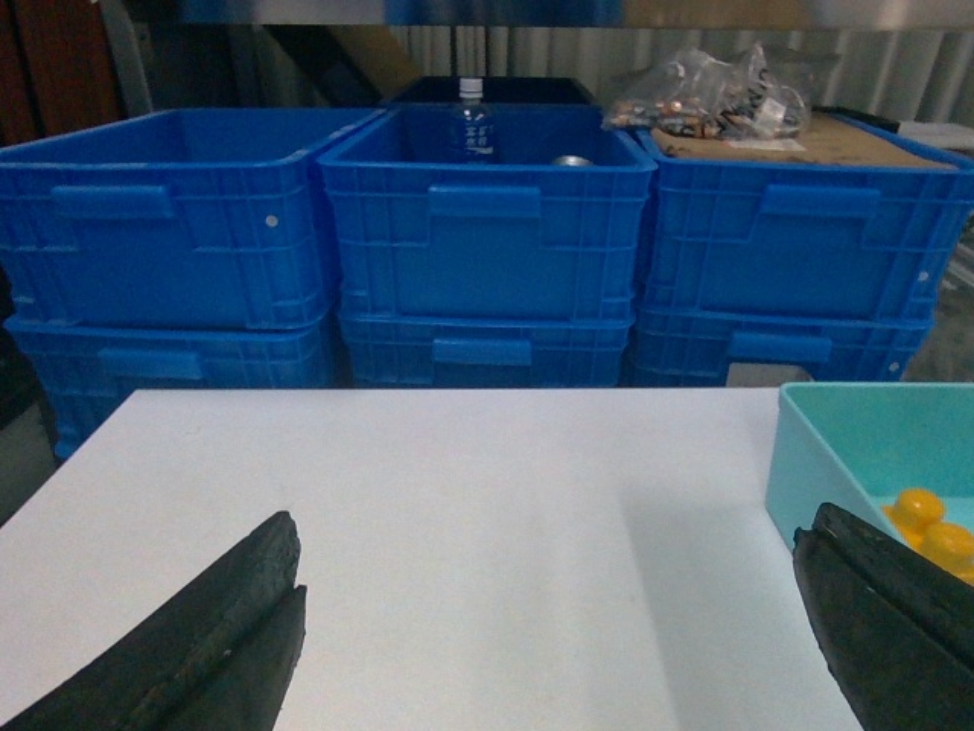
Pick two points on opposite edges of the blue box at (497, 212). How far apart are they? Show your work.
Real size ≈ 29.0 cm
Edges: (335, 211), (640, 214)
Size in the image = √((640 − 335)² + (214 − 211)²) = 305 px
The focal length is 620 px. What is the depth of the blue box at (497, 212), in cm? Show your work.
Distance = focal length × real size / size in the image = 620 × 29.0 / 305 = 59.0 cm
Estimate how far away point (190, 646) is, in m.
0.070
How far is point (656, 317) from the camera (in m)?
0.670
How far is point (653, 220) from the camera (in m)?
0.634
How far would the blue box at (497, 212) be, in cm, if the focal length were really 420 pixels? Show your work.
Distance = focal length × real size / size in the image = 420 × 29.0 / 305 = 39.9 cm
